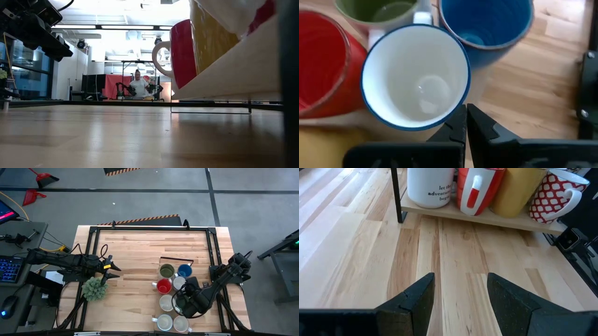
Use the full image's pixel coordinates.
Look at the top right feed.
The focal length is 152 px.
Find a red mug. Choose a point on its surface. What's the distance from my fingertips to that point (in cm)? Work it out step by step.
Where the fingertips would meet: at (466, 109), depth ≈ 10.9 cm
Red mug: at (320, 65), depth ≈ 17.1 cm
Forward = object depth - fingertip depth = 17.1 - 10.9 = 6.2 cm
Right of the fingertips ≈ -16.1 cm
Down from the fingertips ≈ -4.0 cm
Total distance = √(forward² + right² + down²) = √(6.2² + (-16.1)² + (-4.0)²) = 17.7 cm
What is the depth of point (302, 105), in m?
0.14
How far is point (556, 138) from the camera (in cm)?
26.0
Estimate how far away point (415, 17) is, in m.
0.15
